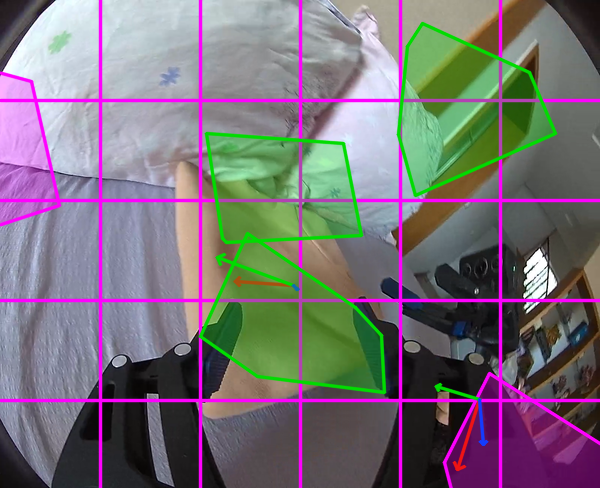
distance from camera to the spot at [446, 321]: 21.5 centimetres
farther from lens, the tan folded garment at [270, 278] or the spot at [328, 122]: the spot at [328, 122]
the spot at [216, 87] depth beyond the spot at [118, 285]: 3.4 centimetres
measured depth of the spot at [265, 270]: 20.1 centimetres
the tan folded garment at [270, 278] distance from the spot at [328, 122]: 29.0 centimetres
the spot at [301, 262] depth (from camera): 24.4 centimetres
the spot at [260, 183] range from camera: 31.2 centimetres
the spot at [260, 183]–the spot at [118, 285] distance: 22.6 centimetres
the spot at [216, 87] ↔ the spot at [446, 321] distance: 34.9 centimetres
